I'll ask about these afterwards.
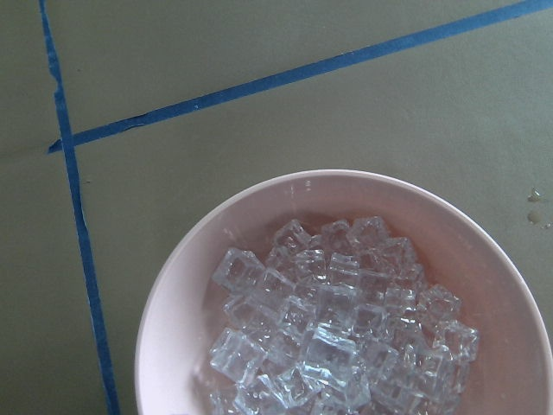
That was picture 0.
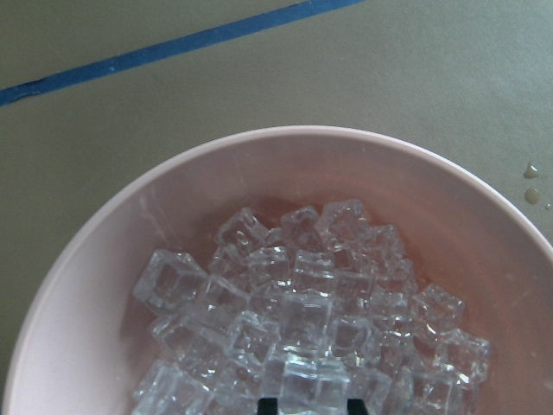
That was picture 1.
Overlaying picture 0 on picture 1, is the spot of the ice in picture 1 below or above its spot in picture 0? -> above
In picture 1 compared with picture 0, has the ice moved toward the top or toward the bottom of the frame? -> toward the top
